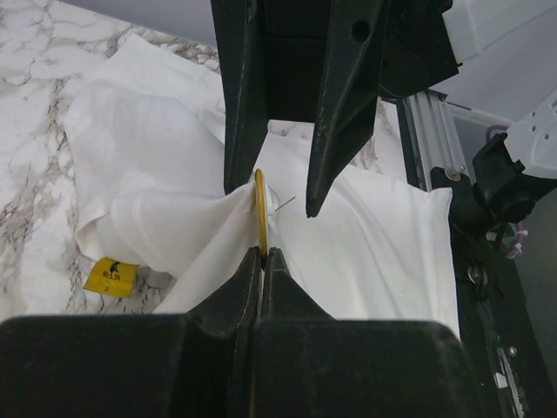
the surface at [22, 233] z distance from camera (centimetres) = 33.6
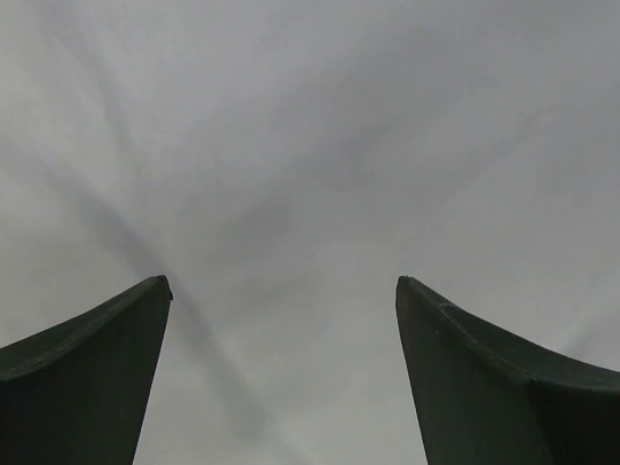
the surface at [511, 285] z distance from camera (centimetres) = 24.6
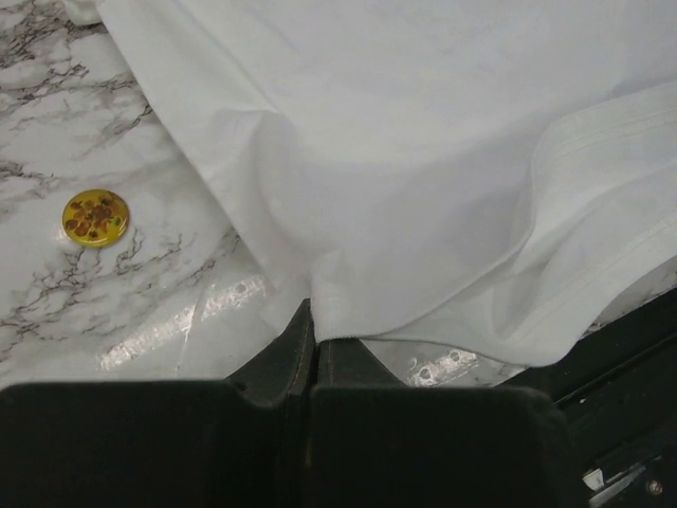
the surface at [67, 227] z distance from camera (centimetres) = 28.9
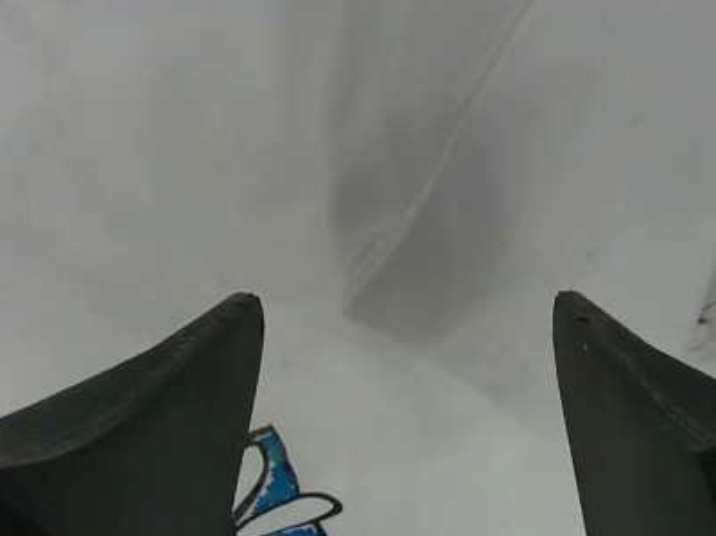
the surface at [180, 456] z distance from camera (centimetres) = 10.7
